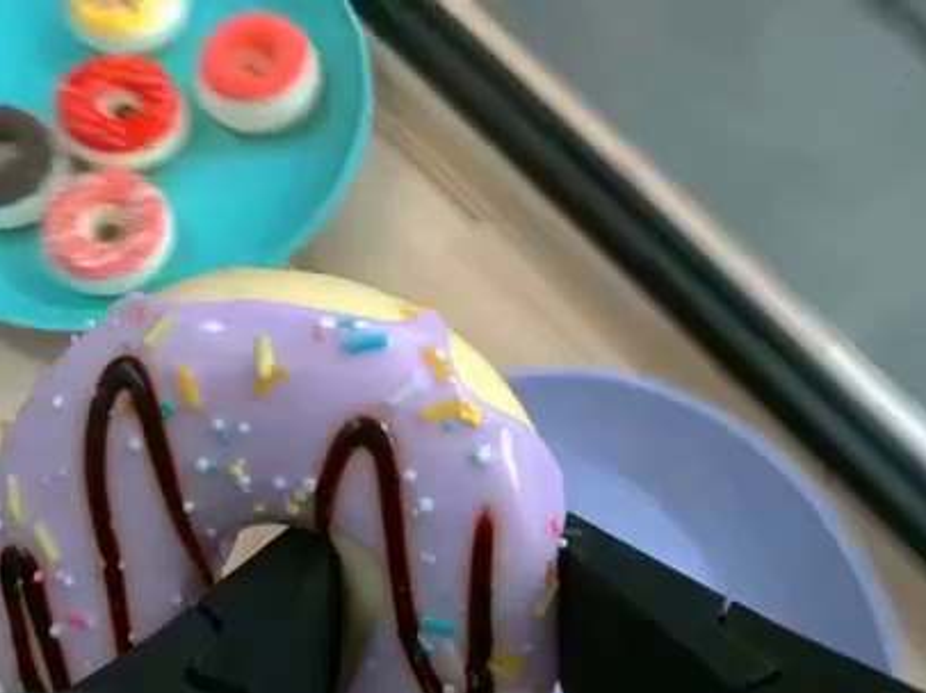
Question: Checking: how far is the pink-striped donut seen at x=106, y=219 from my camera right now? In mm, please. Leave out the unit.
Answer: 277

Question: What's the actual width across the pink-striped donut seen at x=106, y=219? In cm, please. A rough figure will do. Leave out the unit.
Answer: 5

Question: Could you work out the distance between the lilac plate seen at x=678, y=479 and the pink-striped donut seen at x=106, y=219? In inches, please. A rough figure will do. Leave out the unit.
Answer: 9

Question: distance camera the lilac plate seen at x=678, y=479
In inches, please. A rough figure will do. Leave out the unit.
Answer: 10

